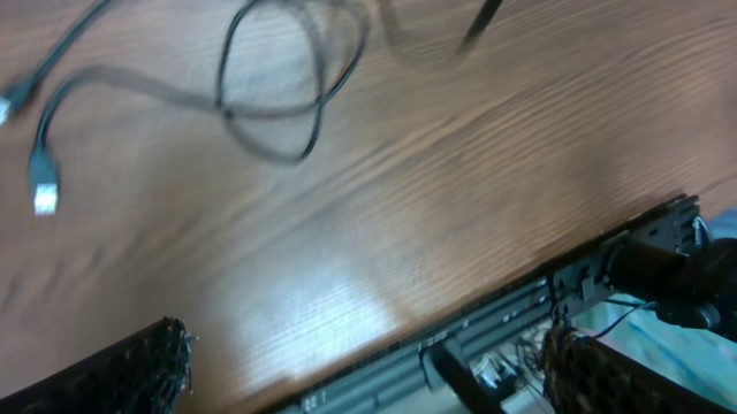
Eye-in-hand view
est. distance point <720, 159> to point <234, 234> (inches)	25.0
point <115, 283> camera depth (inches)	12.1
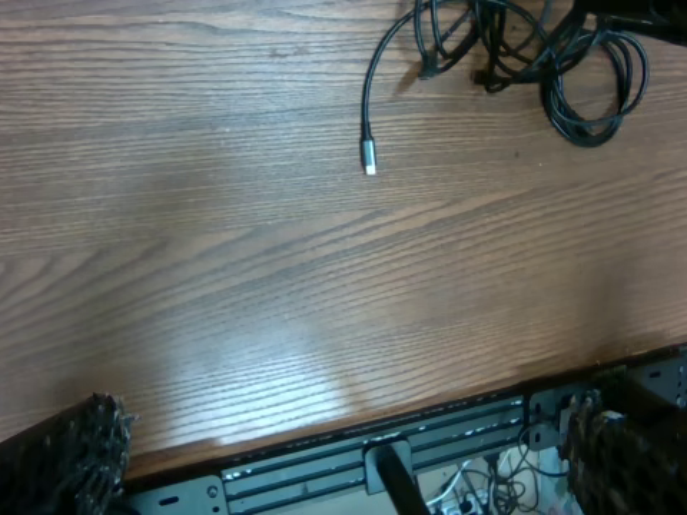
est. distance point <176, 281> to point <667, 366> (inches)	20.3
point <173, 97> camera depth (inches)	13.8
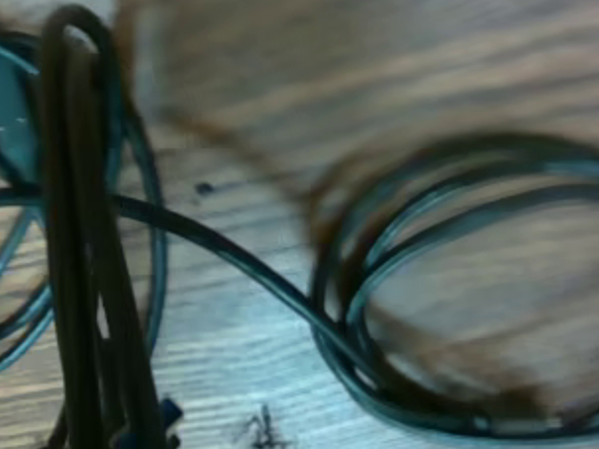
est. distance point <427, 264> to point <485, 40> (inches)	2.4
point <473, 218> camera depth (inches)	7.2
